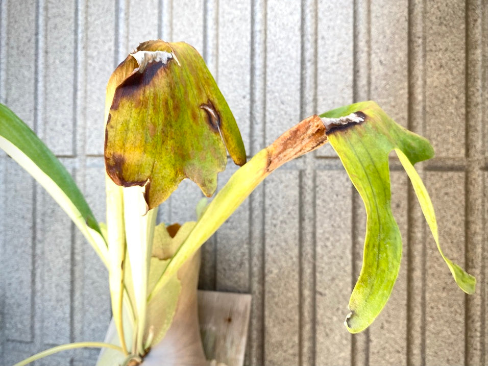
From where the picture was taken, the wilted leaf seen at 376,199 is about 0.348 metres away.
